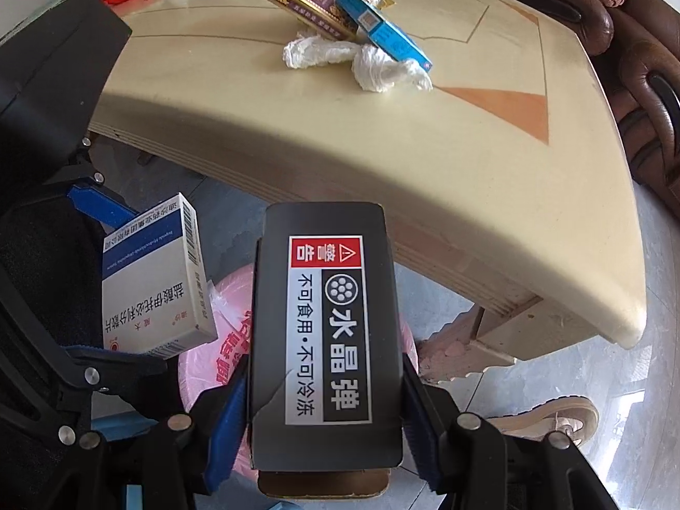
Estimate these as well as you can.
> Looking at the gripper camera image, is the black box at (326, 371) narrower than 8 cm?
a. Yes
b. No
a.
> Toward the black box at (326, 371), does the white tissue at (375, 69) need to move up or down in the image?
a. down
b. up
a.
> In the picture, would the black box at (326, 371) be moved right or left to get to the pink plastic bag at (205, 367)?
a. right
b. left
b.
